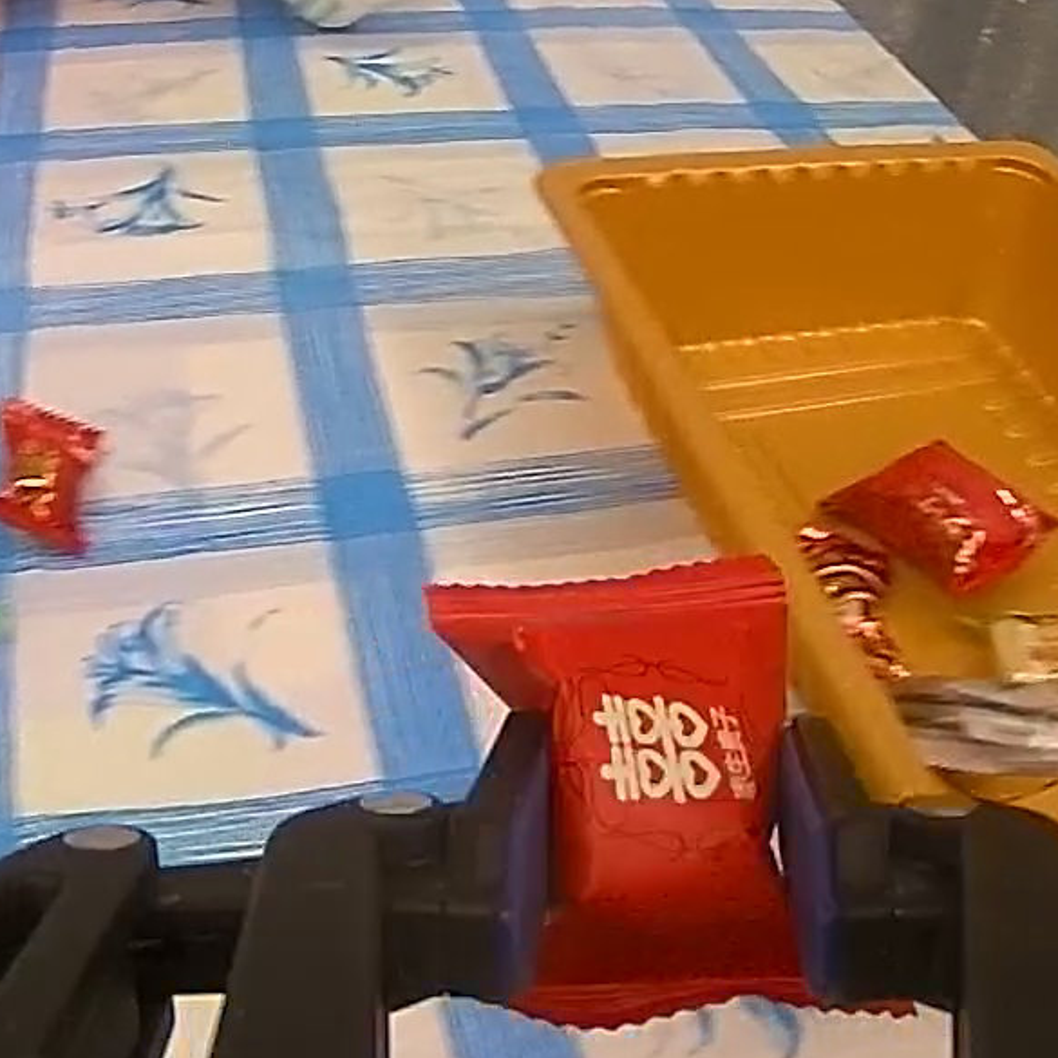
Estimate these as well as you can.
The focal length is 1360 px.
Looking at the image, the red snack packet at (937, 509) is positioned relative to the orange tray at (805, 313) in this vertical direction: down.
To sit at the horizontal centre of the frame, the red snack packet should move left.
